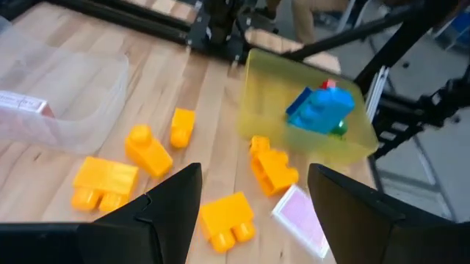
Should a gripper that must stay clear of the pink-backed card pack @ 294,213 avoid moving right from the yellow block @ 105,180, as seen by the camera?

Yes.

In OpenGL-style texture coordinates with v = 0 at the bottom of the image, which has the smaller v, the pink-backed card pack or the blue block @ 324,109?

The pink-backed card pack.

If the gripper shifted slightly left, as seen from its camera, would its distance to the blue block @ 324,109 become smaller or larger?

Larger.

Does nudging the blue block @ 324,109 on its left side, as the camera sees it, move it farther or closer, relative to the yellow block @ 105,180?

Farther.

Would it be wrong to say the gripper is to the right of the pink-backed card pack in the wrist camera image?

Yes.

